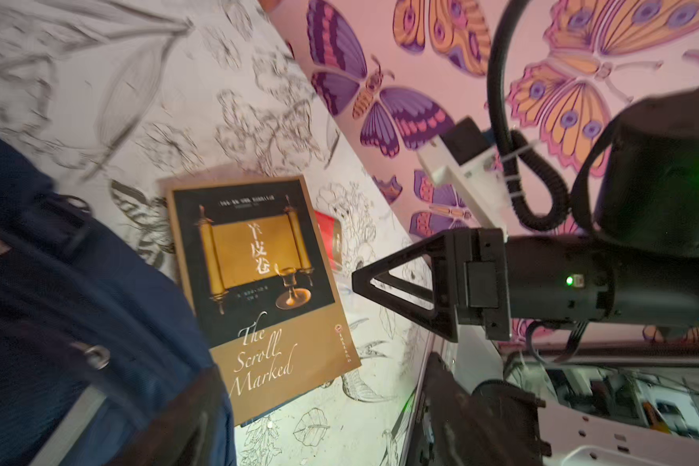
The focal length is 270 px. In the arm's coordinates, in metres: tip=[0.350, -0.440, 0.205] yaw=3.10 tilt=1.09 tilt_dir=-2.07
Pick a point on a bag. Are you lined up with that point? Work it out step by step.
Bag: at (83, 349)
Where the gripper would land if it went straight down: (172, 379)
Gap right in the image ≈ -0.066 m
Gap up in the image ≈ 0.014 m
Image right, in the arm's axes = (cos(yaw), sin(yaw)) = (cos(3.10), sin(3.10)) = (-0.999, 0.042)
Image up, in the arm's axes = (-sin(yaw), cos(yaw)) = (-0.042, -0.999)
Move = gap right × image right + gap up × image up = -0.066 × (-0.999, 0.042) + 0.014 × (-0.042, -0.999) = (0.065, -0.017) m
New position = tip + move = (0.350, -0.440) + (0.065, -0.017) = (0.415, -0.457) m
Distance to move = √(0.065² + (-0.017)²) = 0.067 m
Lined up (within 0.02 m)? 0.067 ≥ 0.02, so no
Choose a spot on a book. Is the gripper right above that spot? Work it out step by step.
Book: at (252, 258)
Where the gripper would land if it went straight down: (172, 379)
Gap right in the image ≈ 0.043 m
Gap up in the image ≈ 0.101 m
Image right, in the arm's axes = (cos(yaw), sin(yaw)) = (cos(3.10), sin(3.10)) = (-0.999, 0.042)
Image up, in the arm's axes = (-sin(yaw), cos(yaw)) = (-0.042, -0.999)
Move = gap right × image right + gap up × image up = 0.043 × (-0.999, 0.042) + 0.101 × (-0.042, -0.999) = (-0.047, -0.099) m
New position = tip + move = (0.350, -0.440) + (-0.047, -0.099) = (0.303, -0.539) m
Distance to move = √((-0.047)² + (-0.099)²) = 0.110 m
Lined up (within 0.02 m)? 0.110 ≥ 0.02, so no
